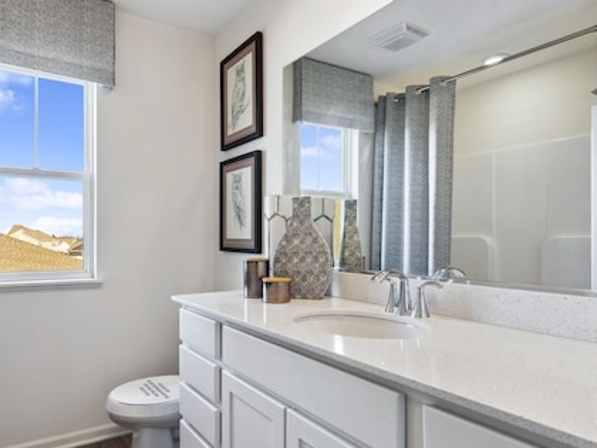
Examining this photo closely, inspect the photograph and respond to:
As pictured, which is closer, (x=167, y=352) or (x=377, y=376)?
(x=377, y=376)

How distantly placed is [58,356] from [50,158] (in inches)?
43.2

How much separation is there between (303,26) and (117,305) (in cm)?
180

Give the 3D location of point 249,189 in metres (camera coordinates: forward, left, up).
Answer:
(2.21, 0.29, 0.19)

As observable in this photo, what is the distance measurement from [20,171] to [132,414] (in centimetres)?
140

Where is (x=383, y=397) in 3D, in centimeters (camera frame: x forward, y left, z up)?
(85, -17, -36)

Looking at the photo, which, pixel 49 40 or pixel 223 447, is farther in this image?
pixel 49 40

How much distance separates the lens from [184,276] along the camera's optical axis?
2.47 meters

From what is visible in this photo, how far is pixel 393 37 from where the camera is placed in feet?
5.16

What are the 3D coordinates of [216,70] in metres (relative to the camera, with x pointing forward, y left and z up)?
(2.60, 0.56, 1.02)

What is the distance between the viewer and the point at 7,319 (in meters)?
1.85

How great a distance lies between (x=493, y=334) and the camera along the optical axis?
3.74 feet

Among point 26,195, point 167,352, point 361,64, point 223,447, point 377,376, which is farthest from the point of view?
point 167,352

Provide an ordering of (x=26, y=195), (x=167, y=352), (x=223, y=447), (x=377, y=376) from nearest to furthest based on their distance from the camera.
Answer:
(x=377, y=376) → (x=223, y=447) → (x=26, y=195) → (x=167, y=352)

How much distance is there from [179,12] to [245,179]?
42.4 inches

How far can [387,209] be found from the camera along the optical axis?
1610 mm

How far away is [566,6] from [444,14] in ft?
1.22

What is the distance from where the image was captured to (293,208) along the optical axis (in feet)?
5.86

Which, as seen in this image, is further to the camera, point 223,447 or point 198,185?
point 198,185

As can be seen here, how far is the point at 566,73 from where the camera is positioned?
1.15m

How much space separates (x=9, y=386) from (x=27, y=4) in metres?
1.96

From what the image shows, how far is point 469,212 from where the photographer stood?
1.35 m

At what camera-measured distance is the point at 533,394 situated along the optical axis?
72 cm
